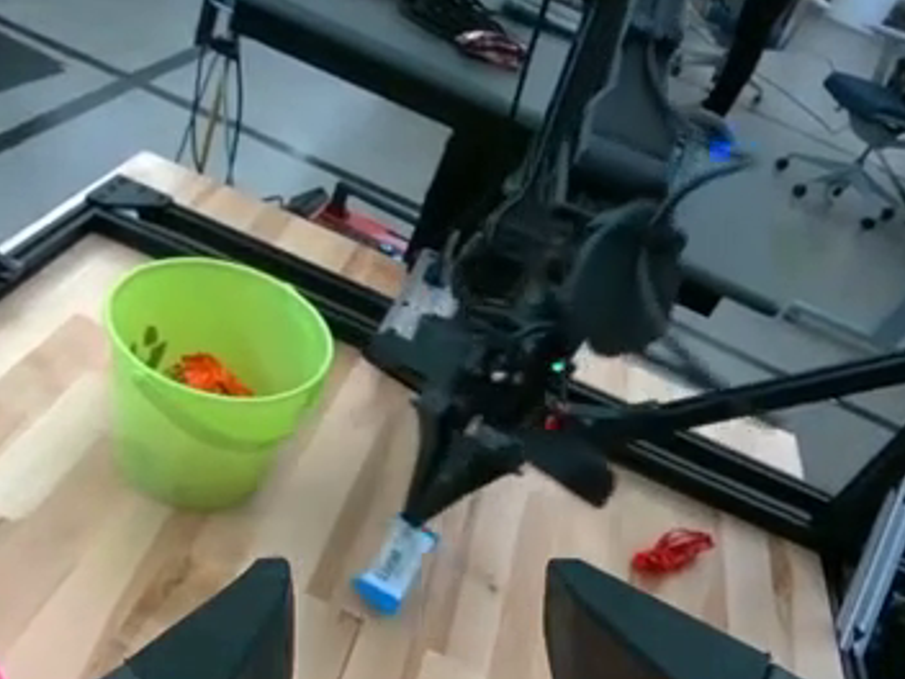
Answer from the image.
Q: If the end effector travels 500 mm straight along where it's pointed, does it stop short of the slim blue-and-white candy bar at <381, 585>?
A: no
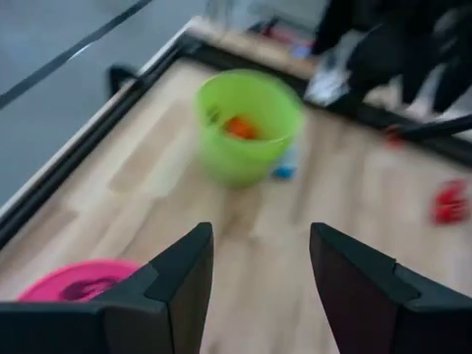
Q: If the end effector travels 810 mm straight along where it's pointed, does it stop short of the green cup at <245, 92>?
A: no
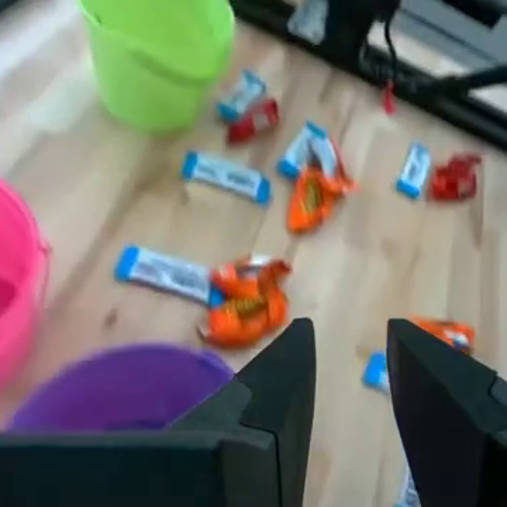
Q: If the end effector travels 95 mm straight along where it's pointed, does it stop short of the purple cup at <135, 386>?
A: yes
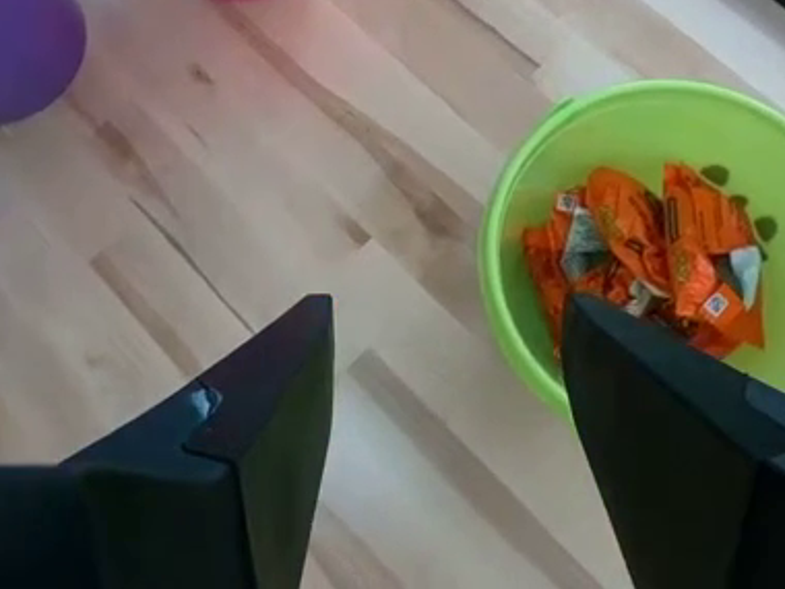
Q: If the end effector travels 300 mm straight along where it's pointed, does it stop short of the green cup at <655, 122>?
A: no
